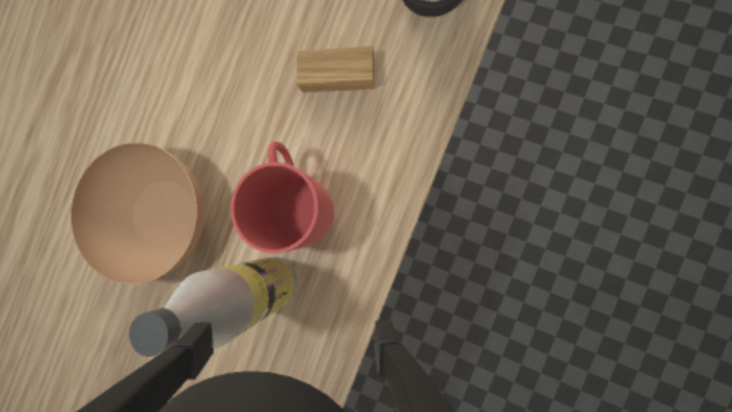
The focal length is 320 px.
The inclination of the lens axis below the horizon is 83°.
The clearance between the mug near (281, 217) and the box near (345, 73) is 8.8 cm.
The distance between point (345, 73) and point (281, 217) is 20.6 cm.
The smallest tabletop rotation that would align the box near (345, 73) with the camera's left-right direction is 1°.
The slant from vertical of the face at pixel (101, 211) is 39°.
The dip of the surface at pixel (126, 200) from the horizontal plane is 34°.
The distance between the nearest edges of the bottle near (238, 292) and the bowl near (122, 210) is 6.5 cm.
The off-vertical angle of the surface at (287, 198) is 89°.
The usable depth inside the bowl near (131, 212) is 5.5 cm.
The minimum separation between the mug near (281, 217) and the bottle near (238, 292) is 2.0 cm.
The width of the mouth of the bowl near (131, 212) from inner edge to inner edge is 17.8 cm.
